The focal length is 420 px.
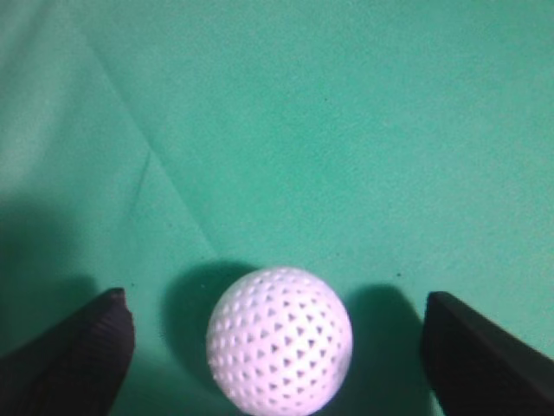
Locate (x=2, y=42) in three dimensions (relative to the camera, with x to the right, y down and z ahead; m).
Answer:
(-0.165, -0.089, 0.255)

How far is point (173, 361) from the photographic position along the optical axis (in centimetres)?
16.2

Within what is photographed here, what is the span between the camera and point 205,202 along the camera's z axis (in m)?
0.19

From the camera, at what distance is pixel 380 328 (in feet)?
0.49

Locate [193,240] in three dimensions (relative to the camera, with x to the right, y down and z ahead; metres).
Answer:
(-0.037, 0.021, 0.185)

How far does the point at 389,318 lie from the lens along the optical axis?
14.9 centimetres

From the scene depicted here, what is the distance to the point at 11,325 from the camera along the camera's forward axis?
18.1cm

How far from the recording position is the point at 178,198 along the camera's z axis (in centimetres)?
19.6

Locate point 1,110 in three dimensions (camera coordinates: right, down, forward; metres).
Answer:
(-0.150, -0.044, 0.232)

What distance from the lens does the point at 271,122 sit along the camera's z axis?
0.663 ft

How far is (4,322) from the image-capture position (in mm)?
181

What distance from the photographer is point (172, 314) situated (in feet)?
0.56
